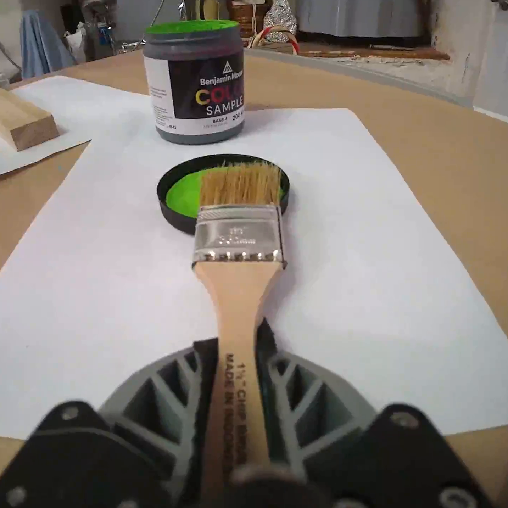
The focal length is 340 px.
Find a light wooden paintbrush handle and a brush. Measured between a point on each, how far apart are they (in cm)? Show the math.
Light wooden paintbrush handle: at (238, 286), depth ≈ 12.4 cm
Brush: at (238, 256), depth ≈ 13.0 cm
Offset in the image plane ≈ 1.1 cm
Depth offset = 13.0 - 12.4 = 0.6 cm
Total distance = sqrt(offset in the image plane^2 + depth offset^2) = sqrt(1.1^2 + 0.6^2) = 1.3 cm
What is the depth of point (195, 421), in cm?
7.6
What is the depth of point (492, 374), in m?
0.11
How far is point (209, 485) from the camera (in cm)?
8.3
